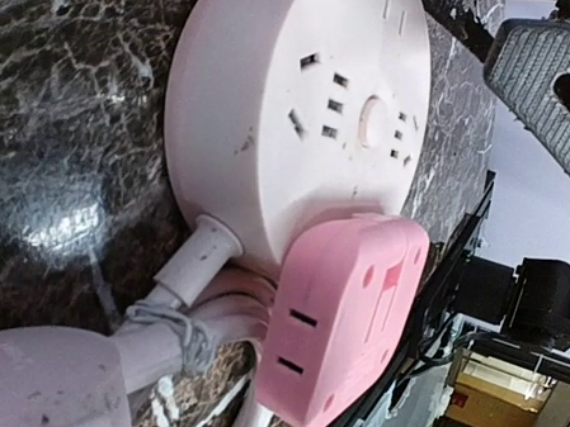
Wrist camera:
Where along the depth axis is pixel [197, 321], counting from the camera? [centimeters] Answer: Maybe 8.7 centimeters.
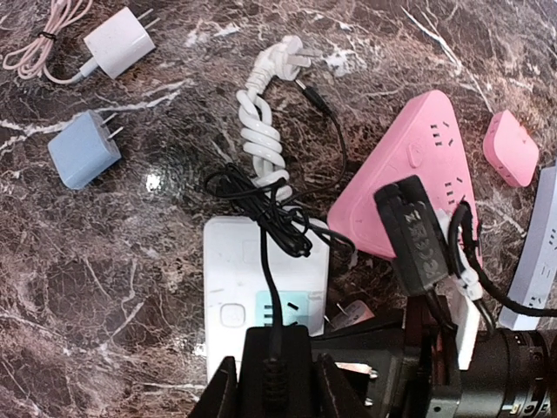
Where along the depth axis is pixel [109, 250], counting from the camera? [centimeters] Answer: Maybe 20.3 centimeters.
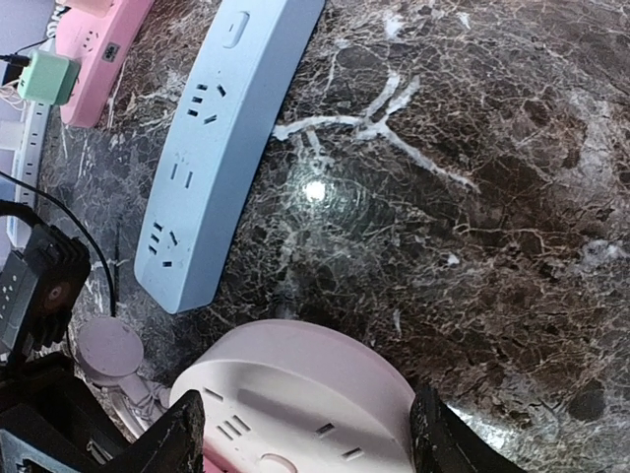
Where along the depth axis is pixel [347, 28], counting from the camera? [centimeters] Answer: Maybe 13.2 centimeters.
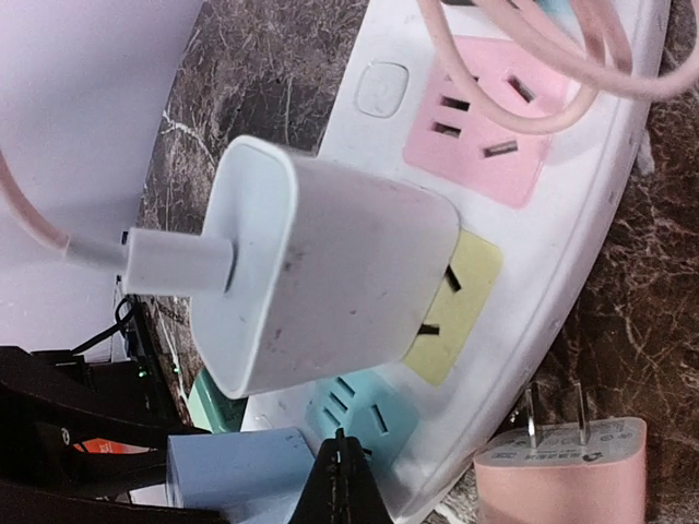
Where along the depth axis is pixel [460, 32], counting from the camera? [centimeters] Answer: Maybe 7.2 centimeters.
